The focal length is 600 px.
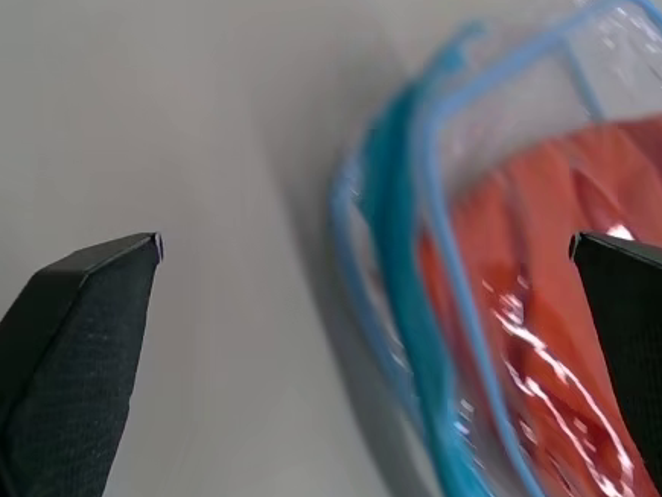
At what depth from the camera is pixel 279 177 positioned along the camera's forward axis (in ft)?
0.615

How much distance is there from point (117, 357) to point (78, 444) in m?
0.014

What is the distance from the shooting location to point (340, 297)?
18.6 centimetres

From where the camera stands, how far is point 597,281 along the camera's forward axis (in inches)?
3.77

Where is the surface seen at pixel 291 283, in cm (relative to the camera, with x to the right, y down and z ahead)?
(-1.2, 1.0, 18.0)

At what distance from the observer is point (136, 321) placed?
0.299 feet

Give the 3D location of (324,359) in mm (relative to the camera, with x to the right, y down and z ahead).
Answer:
(-2, 32, 179)

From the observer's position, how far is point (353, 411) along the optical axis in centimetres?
18.1

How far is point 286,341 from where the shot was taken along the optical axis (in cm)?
17.3

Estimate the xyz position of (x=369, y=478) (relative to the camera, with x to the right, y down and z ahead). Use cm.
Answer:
(1.1, 6.6, 17.8)

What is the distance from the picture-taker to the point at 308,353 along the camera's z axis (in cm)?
17.7

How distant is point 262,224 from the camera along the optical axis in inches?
7.08

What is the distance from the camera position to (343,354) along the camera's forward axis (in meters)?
0.183
